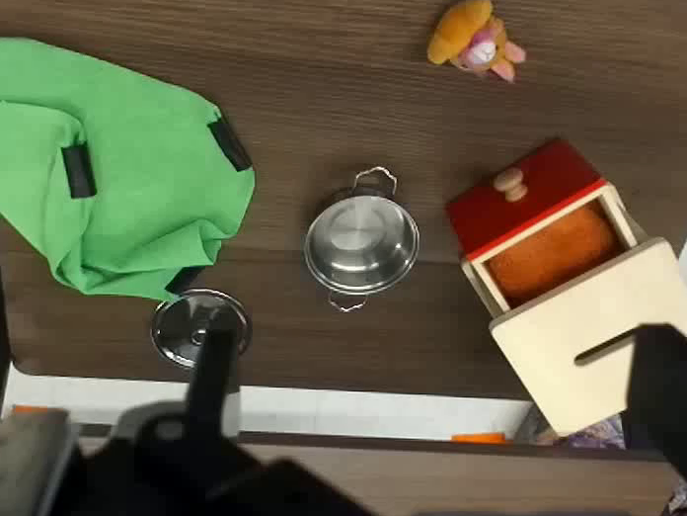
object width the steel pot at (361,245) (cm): 9.7
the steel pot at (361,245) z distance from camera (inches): 25.2
